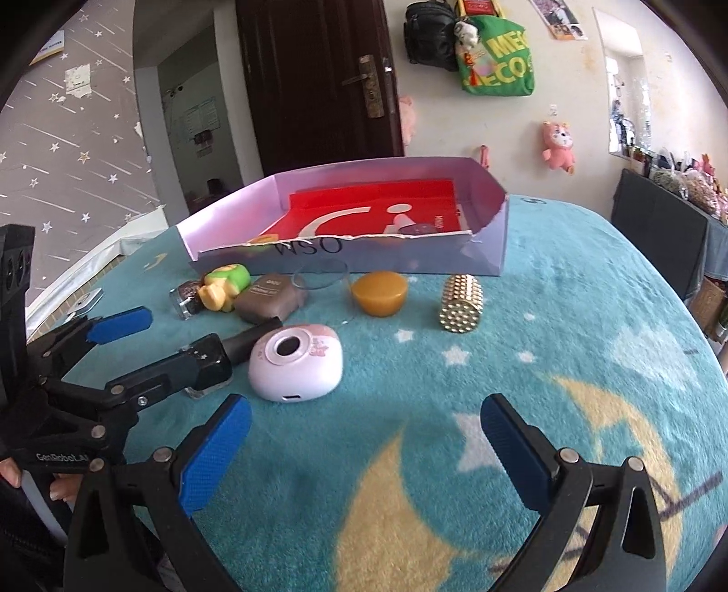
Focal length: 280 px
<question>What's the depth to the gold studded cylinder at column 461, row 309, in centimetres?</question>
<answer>15.1 centimetres.</answer>
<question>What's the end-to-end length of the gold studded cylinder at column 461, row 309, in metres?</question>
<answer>0.036 metres.</answer>
